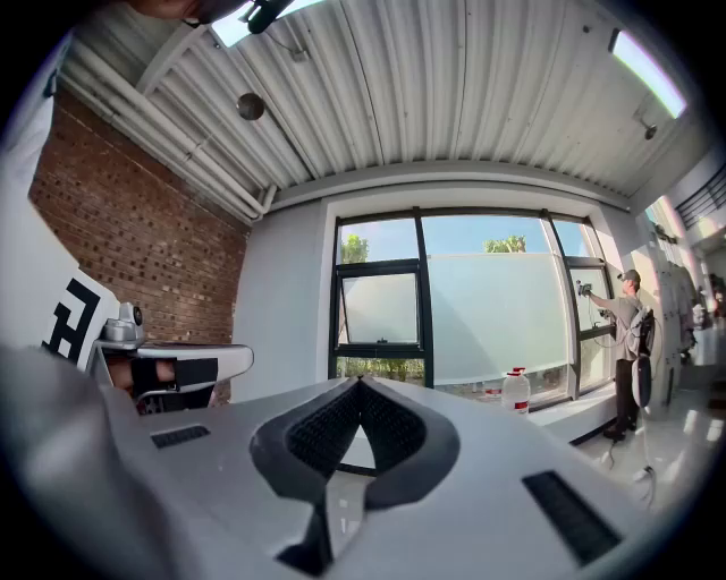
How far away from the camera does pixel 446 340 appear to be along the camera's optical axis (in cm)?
148.2

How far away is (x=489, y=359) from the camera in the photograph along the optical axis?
1336 mm

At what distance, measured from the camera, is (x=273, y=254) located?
184.4 centimetres

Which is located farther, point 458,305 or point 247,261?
point 247,261

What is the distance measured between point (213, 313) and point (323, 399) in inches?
85.14

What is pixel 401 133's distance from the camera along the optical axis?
1203mm

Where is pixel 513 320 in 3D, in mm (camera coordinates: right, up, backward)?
(1486, -282, -1342)

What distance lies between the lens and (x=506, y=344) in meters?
1.31

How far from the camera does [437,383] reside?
1.41m

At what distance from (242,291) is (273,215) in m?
1.07

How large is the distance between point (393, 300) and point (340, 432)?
1812 mm

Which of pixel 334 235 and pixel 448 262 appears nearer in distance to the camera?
pixel 448 262

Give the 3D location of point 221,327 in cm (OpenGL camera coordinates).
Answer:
(-158.4, -41.8, -161.6)

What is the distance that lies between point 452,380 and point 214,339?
247.0cm

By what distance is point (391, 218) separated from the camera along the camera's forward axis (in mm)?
1918

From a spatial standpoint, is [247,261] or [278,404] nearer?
[278,404]

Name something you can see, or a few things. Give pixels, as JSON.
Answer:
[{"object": "black-framed window", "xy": [380, 309]}, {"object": "brick wall", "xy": [137, 262]}, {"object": "window screen", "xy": [499, 321]}]

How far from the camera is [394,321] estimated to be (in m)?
1.87
